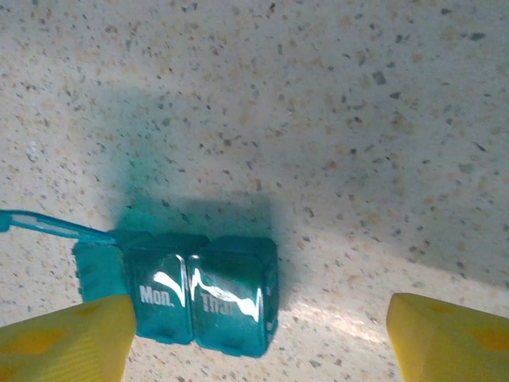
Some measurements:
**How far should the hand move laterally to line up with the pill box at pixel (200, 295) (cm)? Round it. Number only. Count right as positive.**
-2

